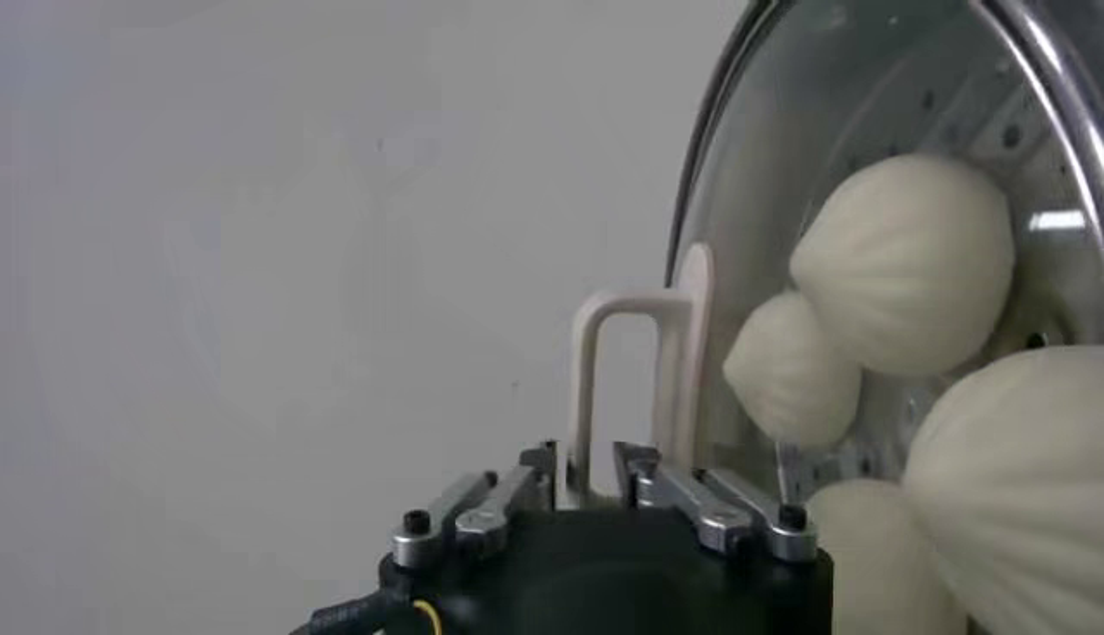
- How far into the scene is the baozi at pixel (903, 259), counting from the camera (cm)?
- 18.2 centimeters.
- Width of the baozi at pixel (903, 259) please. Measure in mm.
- 65 millimeters.
